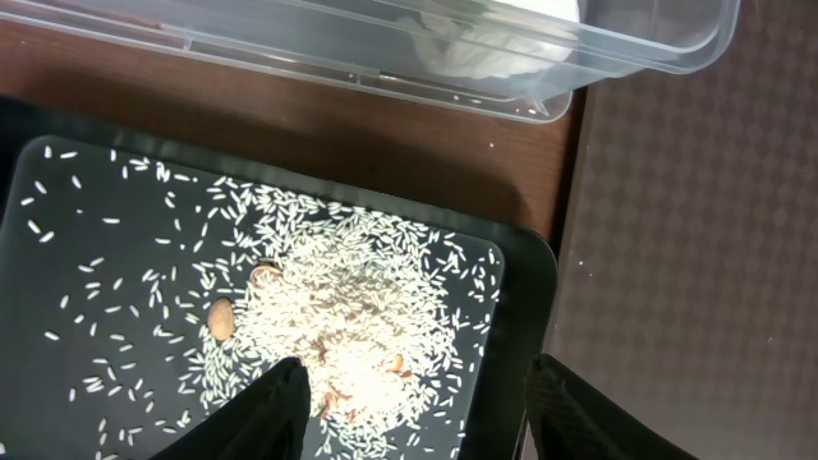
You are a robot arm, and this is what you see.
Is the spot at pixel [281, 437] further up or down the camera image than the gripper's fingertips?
down
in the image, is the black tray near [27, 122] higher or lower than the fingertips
higher
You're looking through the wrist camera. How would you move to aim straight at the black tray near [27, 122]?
0.164 meters to the left, 0.037 meters up
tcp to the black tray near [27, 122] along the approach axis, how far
approximately 0.107 meters
